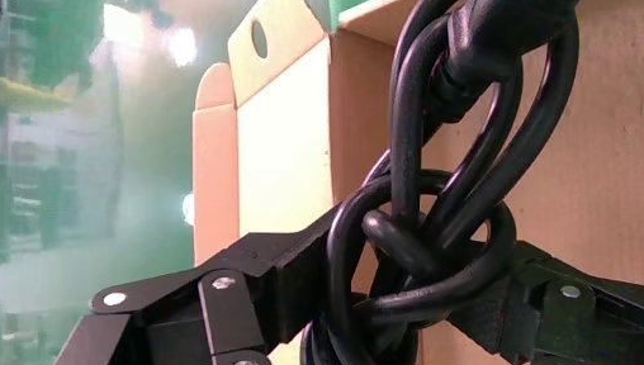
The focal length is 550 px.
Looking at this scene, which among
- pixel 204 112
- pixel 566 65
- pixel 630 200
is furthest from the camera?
pixel 204 112

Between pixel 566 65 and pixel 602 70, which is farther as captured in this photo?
pixel 602 70

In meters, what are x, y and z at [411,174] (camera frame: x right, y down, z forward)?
(0.021, -0.002, 0.129)

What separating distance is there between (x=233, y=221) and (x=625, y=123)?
280 millimetres

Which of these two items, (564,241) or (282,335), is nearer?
(282,335)

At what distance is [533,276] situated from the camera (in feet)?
0.408

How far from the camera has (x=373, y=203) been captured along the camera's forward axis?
0.140 m

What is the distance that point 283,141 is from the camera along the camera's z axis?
335 mm

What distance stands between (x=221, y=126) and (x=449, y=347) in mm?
247

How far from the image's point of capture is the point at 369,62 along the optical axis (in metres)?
0.282

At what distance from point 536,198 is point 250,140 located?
8.36 inches

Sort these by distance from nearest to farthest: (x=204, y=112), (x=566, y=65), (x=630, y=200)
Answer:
(x=566, y=65) → (x=630, y=200) → (x=204, y=112)

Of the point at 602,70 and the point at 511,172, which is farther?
the point at 602,70

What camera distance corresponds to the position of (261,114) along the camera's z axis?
370mm

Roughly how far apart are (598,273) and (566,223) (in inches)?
0.96

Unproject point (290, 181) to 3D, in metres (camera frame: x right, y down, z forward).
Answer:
(-0.018, 0.000, 0.325)

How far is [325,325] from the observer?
0.448 feet

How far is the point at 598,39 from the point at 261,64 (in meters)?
0.202

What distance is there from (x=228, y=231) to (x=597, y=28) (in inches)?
11.29

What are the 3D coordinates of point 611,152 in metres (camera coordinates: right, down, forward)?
(0.118, -0.012, 0.220)

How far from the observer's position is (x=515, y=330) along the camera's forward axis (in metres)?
0.127

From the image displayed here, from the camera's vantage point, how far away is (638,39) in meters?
0.214

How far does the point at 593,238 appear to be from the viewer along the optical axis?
0.223 m
